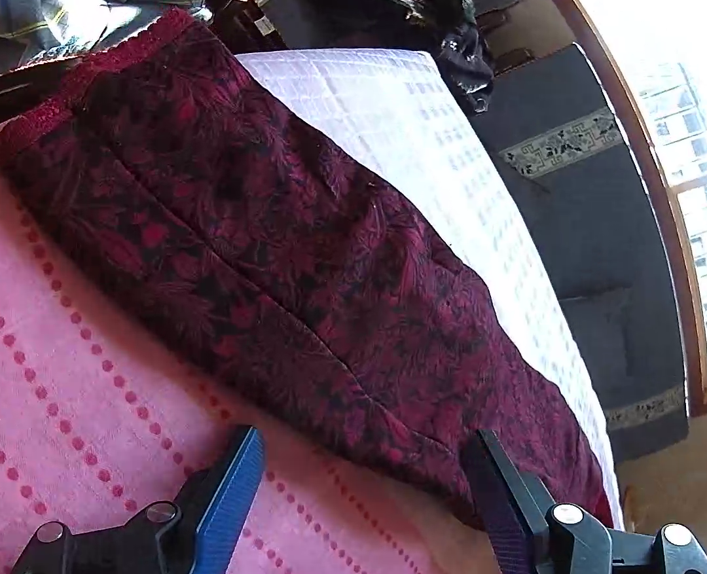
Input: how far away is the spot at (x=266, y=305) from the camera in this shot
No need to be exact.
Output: 14 cm.
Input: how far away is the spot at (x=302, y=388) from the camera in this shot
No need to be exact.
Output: 14 cm.
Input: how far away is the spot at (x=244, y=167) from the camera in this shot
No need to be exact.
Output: 14 cm.
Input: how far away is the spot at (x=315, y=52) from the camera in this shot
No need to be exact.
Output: 25 cm.
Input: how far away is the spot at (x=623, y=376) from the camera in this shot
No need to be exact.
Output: 112 cm.
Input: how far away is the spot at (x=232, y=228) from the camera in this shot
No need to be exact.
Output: 14 cm.
